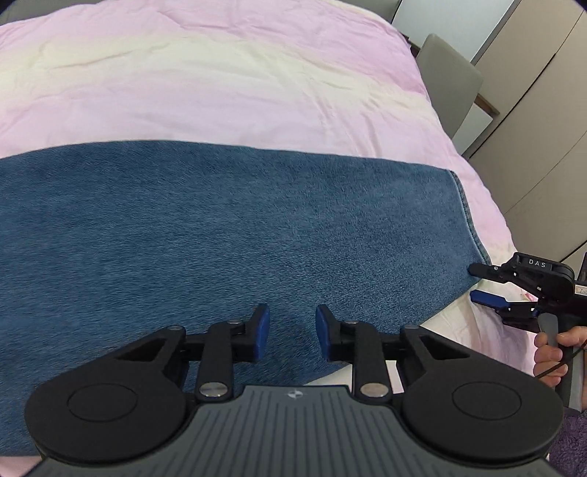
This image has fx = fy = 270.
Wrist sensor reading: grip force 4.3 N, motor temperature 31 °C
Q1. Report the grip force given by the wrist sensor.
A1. The grip force is 4.3 N.

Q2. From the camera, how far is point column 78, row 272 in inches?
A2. about 6.1 inches

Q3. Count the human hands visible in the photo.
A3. One hand

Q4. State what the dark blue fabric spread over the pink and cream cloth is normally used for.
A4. Covering a bed

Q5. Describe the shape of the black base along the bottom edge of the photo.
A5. It is wide with a rounded lobe at each end.

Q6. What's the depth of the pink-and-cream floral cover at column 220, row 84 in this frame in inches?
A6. about 13.9 inches

